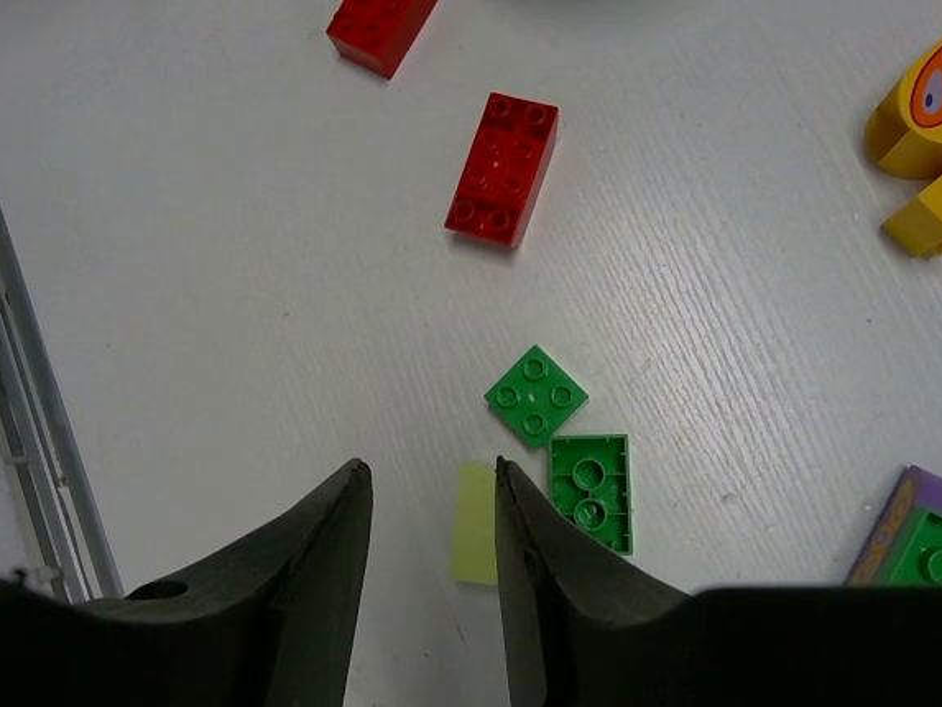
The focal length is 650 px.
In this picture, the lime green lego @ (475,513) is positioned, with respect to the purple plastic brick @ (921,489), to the left.
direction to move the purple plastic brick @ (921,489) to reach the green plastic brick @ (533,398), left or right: left
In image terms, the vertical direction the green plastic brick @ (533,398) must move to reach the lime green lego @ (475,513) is down.
